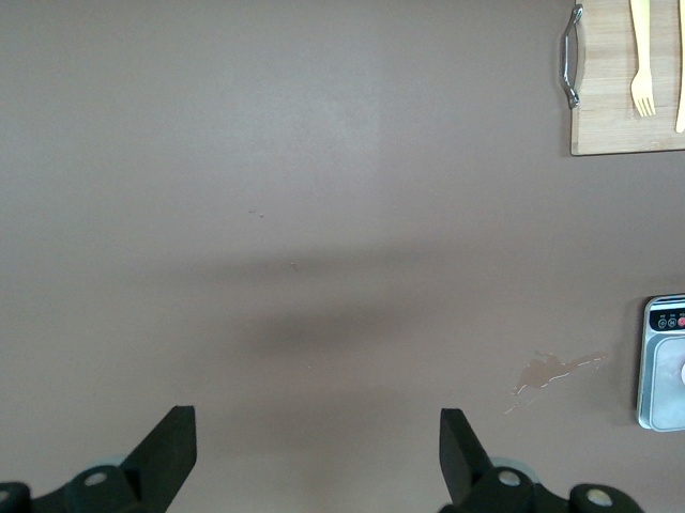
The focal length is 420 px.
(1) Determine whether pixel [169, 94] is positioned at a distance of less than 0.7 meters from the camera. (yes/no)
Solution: yes
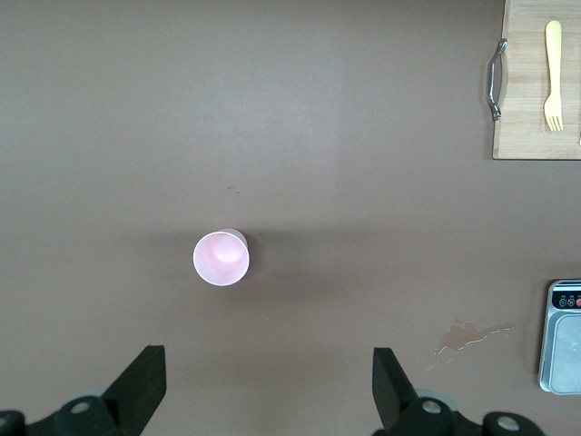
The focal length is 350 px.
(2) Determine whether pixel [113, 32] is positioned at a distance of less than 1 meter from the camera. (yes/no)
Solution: yes
